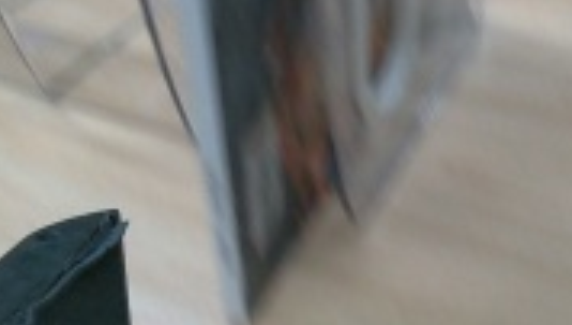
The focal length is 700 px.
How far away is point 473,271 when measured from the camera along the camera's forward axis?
21.6 centimetres

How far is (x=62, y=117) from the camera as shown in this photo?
11.97 inches

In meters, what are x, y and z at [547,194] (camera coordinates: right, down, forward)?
(0.090, 0.011, 0.233)

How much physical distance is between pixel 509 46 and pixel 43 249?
25.0 centimetres

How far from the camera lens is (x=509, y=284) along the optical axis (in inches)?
8.25

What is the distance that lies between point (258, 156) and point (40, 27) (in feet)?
0.718

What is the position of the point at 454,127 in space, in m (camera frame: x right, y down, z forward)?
(0.065, -0.013, 0.264)

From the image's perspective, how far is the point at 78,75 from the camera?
0.324 m

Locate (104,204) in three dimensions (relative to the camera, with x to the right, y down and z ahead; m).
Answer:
(-0.066, 0.016, 0.263)

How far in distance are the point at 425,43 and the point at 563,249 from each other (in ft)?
0.289

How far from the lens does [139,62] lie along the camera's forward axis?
1.063ft

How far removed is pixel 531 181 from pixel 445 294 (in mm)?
57

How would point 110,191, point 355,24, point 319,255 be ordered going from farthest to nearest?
1. point 110,191
2. point 319,255
3. point 355,24

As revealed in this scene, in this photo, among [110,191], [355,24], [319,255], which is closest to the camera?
[355,24]

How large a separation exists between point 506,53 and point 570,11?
42 millimetres

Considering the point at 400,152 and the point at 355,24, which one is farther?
the point at 400,152

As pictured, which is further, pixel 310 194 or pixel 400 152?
pixel 400 152

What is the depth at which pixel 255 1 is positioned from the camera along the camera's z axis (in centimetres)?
15.9

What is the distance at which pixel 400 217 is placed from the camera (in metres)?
0.236

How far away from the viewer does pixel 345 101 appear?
0.687 feet

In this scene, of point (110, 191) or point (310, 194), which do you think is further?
point (110, 191)

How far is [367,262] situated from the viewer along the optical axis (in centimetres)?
22.5

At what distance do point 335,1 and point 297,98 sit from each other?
2.8 cm
